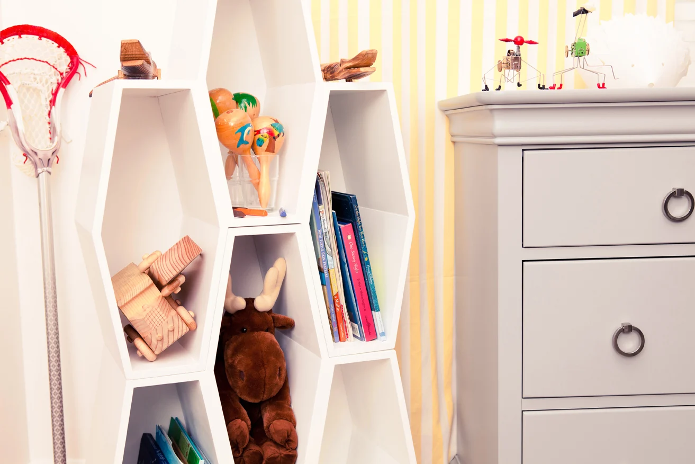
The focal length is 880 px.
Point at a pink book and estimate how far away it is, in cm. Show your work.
Location: (358, 282)
Edges: (345, 224), (372, 339)
Size in pixels = sqrt((372 - 345)^2 + (339 - 224)^2) = 118 px
True size ≈ 20.1 cm
Distance = focal length * true size / size in pixels = 880 * 20.1 / 118 = 149.9 cm
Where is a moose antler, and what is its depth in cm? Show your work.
Location: (271, 286)
Edges: (261, 312), (283, 258)
Size in pixels = sqrt((283 - 261)^2 + (312 - 258)^2) = 58 px
True size ≈ 10.0 cm
Distance = focal length * true size / size in pixels = 880 * 10.0 / 58 = 151.7 cm
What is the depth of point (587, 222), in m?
1.489
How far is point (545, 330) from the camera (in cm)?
150.1
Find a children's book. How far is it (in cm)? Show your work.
Location: (333, 256)
Edges: (319, 171), (344, 341)
Size in pixels = sqrt((344 - 319)^2 + (341 - 171)^2) = 172 px
True size ≈ 29.1 cm
Distance = focal length * true size / size in pixels = 880 * 29.1 / 172 = 148.9 cm
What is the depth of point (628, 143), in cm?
149.1
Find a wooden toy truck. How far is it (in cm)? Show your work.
Location: (155, 297)
Edges: (143, 355), (184, 237)
Size in pixels = sqrt((184 - 143)^2 + (355 - 237)^2) = 125 px
True size ≈ 20.6 cm
Distance = focal length * true size / size in pixels = 880 * 20.6 / 125 = 145.0 cm
